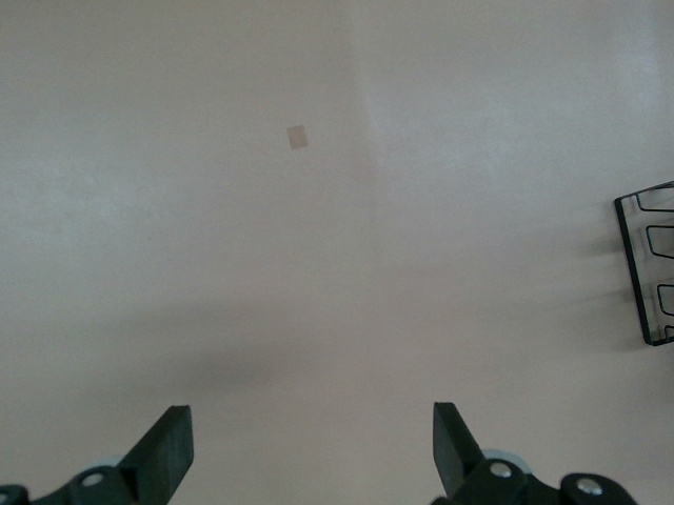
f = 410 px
Give the depth of the point at (94, 192) relative to the camera. Round it. Reply in plain English. -> From where the picture was taken, the point at (94, 192) is about 57 cm away.
Report the depth value at the point at (212, 36). Round it. Reply in plain English. -> The z-distance from the camera to the point at (212, 36) is 55 cm.
In the actual world, the point at (94, 192) is how far from the point at (332, 170)? Round it. Reply in plain English. -> The vector from the point at (94, 192) to the point at (332, 170) has a length of 33 cm.
For this image, determine the depth of the point at (138, 214). Round it. Reply in plain English. -> Along the camera's viewing axis, the point at (138, 214) is 57 cm out.
How far away does the point at (332, 170) sit from the point where this was shot? Round it. Reply in plain English. -> The estimated depth of the point at (332, 170) from the camera is 57 cm.
Q: distance between the point at (58, 145) and the point at (138, 214)? Round it. Reply in plain English. -> Straight-line distance, the point at (58, 145) to the point at (138, 214): 14 cm.
Can you tell how far the point at (626, 458) is from the camera? Round it. Reply in plain English. -> In camera coordinates, the point at (626, 458) has a depth of 62 cm.
